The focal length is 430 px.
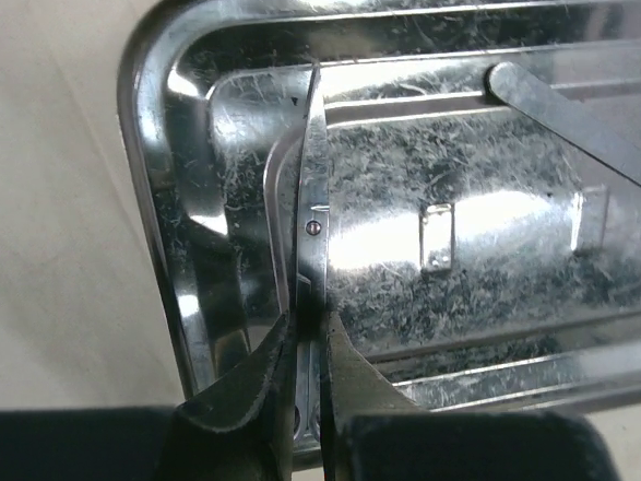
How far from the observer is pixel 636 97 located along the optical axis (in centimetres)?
14.5

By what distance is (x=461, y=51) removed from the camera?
0.453 feet

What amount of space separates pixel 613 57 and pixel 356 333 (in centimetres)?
12.9

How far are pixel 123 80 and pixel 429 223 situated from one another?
10.8 centimetres

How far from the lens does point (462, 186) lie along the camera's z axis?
15.1 cm

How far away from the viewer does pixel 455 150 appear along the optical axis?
148mm

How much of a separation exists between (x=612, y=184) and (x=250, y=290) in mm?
136

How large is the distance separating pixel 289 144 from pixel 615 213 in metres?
0.122

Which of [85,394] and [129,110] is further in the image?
[85,394]

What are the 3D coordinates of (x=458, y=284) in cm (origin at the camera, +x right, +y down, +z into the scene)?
(5.3, 1.7, 16.2)

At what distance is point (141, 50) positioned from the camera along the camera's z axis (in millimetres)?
122

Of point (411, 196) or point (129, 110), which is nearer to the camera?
point (129, 110)

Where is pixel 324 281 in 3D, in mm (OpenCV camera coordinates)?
(2, 14, 144)

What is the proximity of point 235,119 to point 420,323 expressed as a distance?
0.100 m

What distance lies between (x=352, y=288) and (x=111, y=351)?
87 mm

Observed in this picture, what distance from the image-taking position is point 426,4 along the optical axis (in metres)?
0.133

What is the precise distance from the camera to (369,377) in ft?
0.285

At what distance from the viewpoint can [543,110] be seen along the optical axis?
0.143 m

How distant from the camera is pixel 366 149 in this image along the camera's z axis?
5.69 inches

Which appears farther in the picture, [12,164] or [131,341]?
[131,341]

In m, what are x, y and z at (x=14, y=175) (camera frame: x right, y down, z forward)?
(-0.090, -0.019, 0.127)
